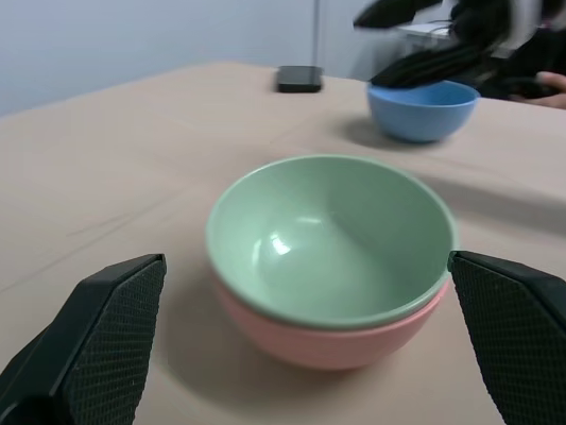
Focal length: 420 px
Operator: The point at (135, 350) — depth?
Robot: 7.8 cm
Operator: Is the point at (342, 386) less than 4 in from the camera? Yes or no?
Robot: no
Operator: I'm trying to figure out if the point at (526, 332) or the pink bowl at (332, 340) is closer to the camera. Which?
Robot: the point at (526, 332)
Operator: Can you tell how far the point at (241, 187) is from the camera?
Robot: 26.1 cm
